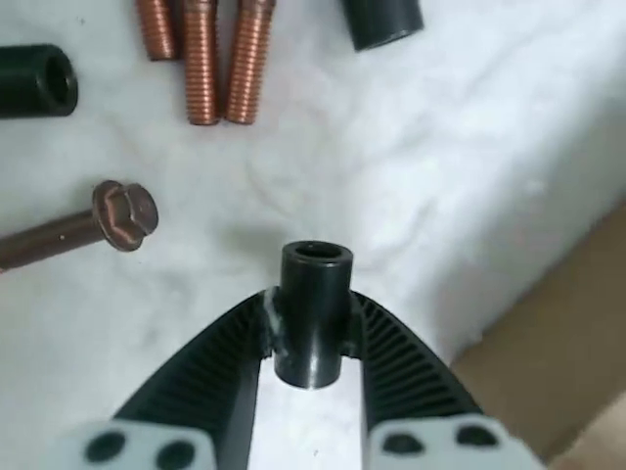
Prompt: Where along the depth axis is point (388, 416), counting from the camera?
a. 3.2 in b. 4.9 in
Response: a

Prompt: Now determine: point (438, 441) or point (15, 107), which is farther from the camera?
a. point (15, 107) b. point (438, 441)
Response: a

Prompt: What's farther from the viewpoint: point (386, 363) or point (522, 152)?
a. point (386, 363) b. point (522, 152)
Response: b

